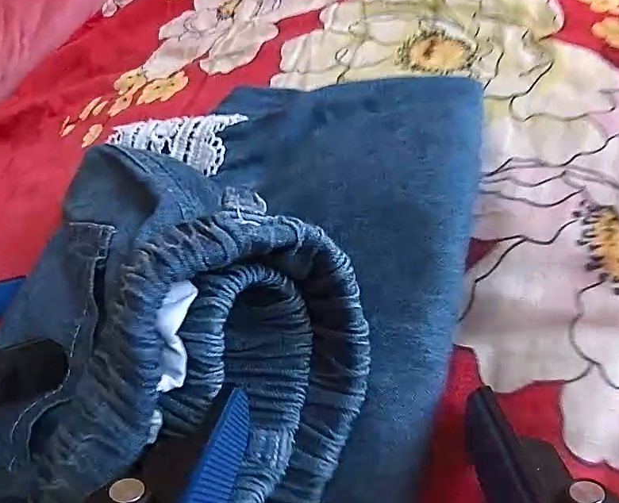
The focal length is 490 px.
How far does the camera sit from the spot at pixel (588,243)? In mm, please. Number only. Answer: 126
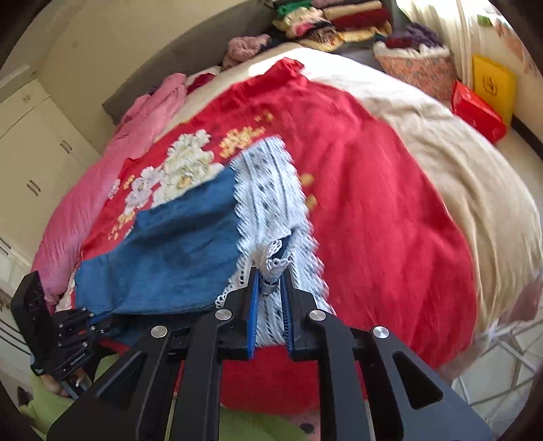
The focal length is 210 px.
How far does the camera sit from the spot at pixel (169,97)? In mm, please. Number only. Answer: 1227
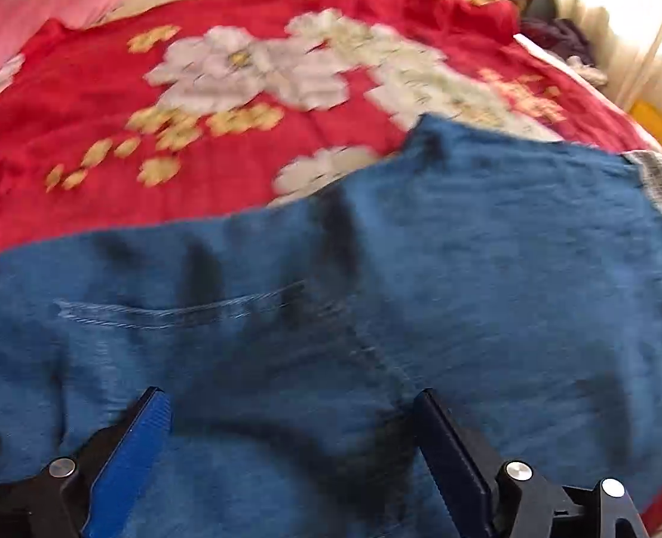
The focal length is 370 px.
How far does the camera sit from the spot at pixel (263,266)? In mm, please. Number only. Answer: 132
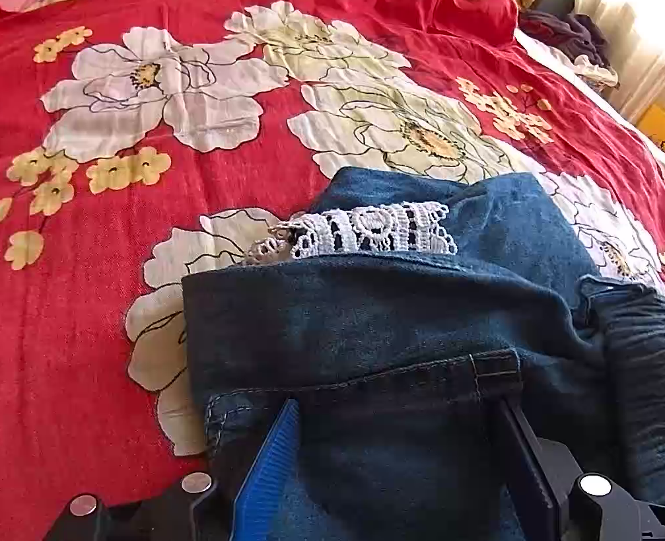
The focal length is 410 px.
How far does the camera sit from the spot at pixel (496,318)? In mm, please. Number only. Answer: 116
